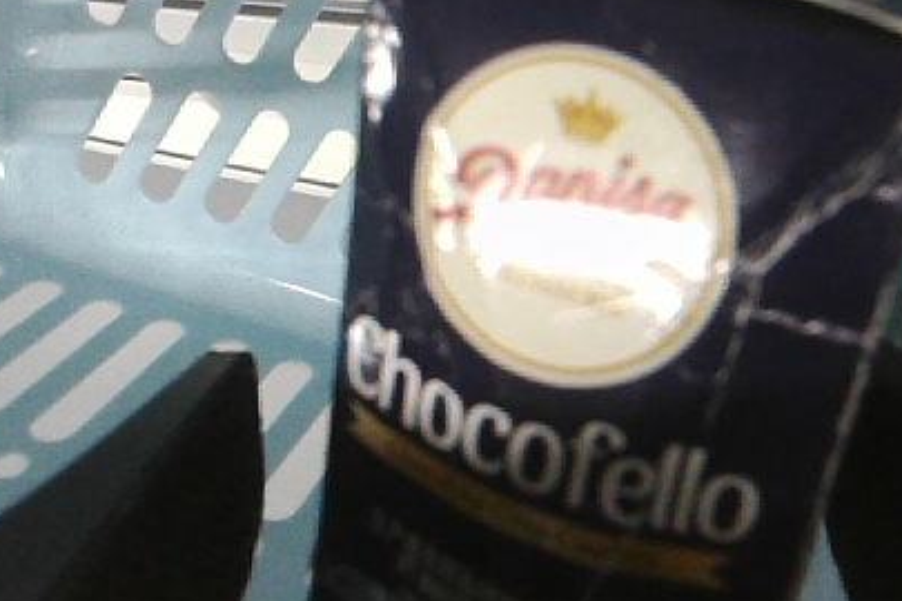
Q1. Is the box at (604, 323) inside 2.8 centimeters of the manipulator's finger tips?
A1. No.

